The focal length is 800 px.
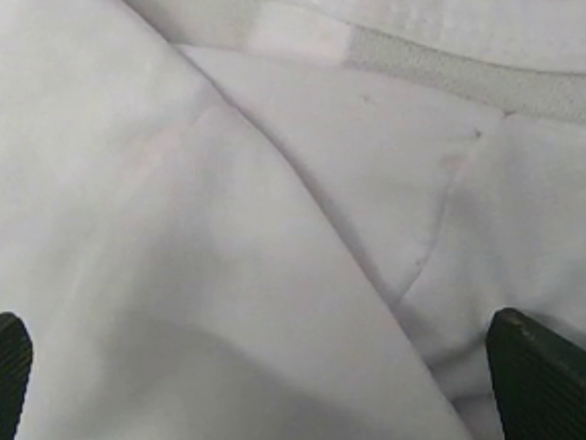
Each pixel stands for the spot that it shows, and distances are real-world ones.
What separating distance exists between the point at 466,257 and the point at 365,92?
0.04 metres

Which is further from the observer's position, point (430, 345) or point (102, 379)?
point (102, 379)

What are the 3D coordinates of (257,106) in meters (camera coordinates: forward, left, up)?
(0.172, 0.008, 0.024)

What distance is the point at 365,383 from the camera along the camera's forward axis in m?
0.15

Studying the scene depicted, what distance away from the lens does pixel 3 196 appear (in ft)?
0.63

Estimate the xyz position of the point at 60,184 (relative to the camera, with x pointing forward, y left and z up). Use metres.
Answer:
(0.186, 0.054, 0.008)

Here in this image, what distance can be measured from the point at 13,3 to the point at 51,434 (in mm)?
103

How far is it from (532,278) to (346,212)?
0.126 ft

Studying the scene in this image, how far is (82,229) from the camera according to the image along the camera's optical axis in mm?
182

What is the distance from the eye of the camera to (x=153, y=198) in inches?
6.88

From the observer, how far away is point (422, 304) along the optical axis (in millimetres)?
156

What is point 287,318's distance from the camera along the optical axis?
0.534 ft

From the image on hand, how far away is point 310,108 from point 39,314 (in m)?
0.08

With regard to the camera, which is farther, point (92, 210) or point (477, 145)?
point (92, 210)

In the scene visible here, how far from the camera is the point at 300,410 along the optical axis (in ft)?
0.53

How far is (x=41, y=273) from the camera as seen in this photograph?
0.611 ft

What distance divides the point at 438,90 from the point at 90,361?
96 mm

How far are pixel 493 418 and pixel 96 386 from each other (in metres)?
0.09

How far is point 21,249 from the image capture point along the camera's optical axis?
0.620 feet

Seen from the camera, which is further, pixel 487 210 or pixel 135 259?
pixel 135 259

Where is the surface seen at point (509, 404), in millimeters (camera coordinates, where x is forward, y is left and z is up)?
(136, -37, -31)
